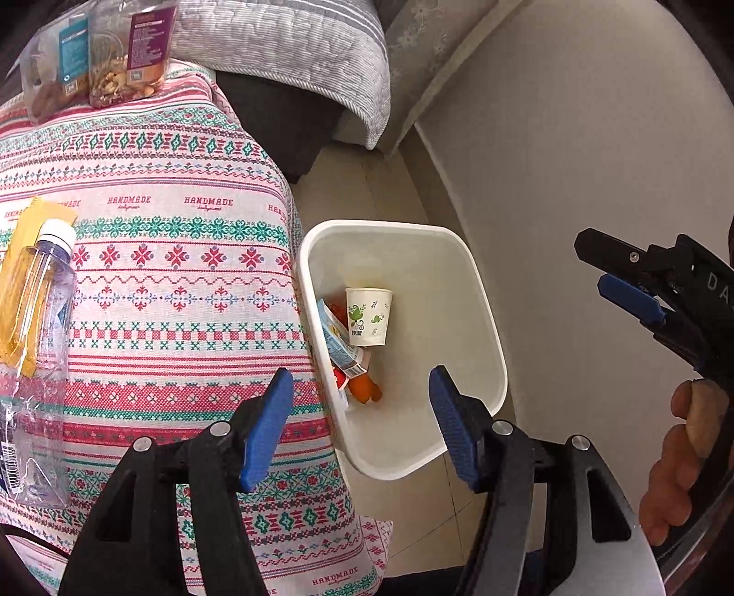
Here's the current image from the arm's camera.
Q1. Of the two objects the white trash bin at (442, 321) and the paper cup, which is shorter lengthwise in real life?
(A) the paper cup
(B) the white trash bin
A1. A

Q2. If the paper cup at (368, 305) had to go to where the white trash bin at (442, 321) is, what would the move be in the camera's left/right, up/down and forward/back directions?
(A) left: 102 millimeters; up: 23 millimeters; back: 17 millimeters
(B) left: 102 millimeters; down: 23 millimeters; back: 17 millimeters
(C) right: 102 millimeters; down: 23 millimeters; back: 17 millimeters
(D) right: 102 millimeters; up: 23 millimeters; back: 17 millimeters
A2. C

